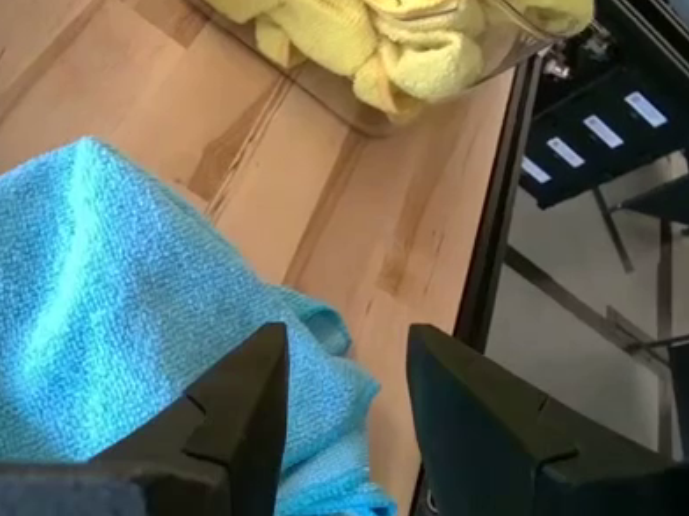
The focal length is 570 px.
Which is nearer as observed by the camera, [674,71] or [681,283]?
[674,71]

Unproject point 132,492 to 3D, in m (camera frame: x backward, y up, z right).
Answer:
(-0.034, -0.015, -0.013)

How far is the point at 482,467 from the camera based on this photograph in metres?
0.075

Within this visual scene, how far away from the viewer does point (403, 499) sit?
24.9cm

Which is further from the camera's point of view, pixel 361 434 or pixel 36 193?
pixel 361 434

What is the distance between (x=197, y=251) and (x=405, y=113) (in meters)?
0.128

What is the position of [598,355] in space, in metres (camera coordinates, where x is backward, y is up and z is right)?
(-1.767, -0.293, 0.759)

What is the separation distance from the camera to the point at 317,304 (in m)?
0.239

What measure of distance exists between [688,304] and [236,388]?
95.87 inches

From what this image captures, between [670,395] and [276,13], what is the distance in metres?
2.058

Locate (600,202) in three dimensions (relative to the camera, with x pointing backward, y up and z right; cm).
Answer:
(-204.1, 19.3, 88.3)

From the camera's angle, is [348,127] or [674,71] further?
[674,71]

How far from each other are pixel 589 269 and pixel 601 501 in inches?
77.72

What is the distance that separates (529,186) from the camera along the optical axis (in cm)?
65.6

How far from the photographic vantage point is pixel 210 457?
58mm

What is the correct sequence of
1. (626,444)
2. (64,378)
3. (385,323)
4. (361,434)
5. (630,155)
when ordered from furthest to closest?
(630,155), (385,323), (361,434), (64,378), (626,444)

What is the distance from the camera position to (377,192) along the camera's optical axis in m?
0.298

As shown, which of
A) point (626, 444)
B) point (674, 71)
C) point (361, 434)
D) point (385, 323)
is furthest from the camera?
point (674, 71)

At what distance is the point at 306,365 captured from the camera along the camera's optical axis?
0.208 metres

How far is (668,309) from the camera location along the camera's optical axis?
2069 millimetres

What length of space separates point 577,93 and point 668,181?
1.981m

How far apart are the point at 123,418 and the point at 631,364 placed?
1.958 m

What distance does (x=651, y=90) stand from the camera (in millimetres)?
532
